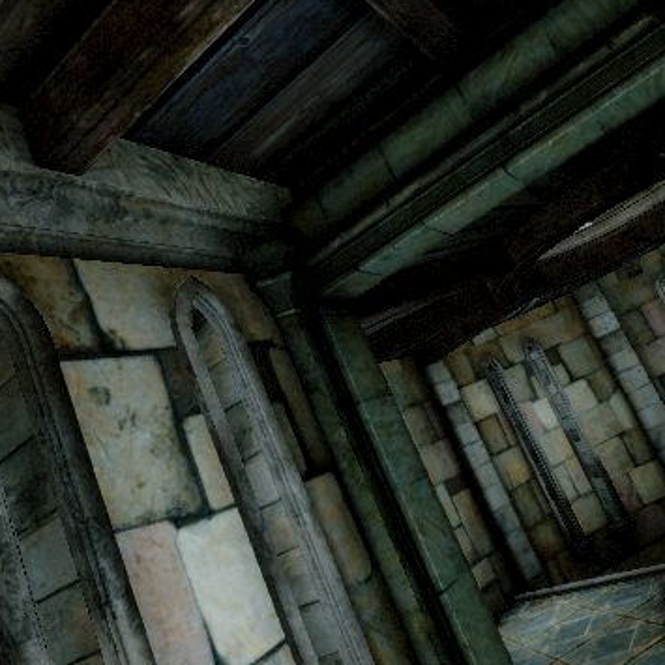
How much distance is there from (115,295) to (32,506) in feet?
2.98

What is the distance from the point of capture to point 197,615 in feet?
7.42

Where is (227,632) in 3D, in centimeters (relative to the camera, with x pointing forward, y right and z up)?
(231, -37, -110)

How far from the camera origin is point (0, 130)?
2436mm

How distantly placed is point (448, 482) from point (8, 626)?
8.07m

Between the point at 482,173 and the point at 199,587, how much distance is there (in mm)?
2248

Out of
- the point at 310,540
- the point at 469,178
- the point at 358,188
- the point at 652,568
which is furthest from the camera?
the point at 652,568

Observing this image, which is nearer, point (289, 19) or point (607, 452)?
point (289, 19)

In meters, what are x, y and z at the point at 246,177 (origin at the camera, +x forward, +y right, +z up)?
(3.58, -0.48, 0.91)

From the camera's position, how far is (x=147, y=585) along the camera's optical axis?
2.18m

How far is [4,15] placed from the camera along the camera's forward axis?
2.16 meters

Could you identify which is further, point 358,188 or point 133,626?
point 358,188

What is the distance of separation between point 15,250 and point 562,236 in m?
4.66

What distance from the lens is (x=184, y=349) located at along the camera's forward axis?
278 centimetres

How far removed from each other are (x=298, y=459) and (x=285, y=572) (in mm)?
515

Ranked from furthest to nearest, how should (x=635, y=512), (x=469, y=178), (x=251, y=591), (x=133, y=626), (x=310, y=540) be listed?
(x=635, y=512), (x=469, y=178), (x=310, y=540), (x=251, y=591), (x=133, y=626)

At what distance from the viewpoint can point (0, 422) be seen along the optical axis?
2.28m

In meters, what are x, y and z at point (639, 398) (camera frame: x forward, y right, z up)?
(10.14, 5.54, -1.17)

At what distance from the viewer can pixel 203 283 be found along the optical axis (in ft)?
10.1

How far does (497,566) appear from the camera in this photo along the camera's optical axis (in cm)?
901

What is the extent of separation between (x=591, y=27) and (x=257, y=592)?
2.85 metres

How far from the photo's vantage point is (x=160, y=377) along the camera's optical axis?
8.71 ft

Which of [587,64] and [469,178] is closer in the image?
[587,64]
